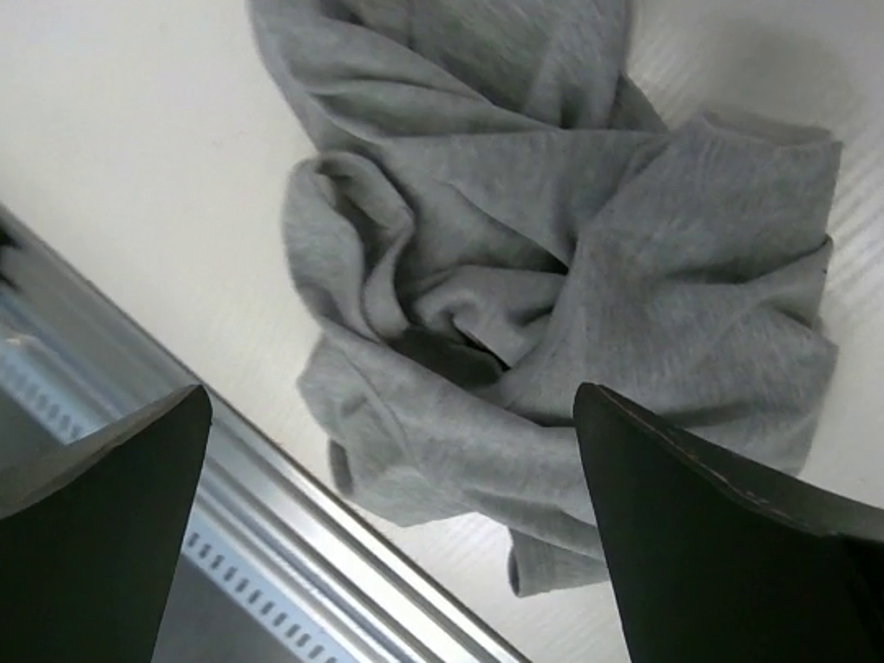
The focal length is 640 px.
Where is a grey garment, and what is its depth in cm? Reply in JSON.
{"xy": [503, 236], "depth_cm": 24.3}
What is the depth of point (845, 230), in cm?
22.4
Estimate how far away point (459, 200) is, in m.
0.24
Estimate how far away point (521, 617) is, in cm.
34.1
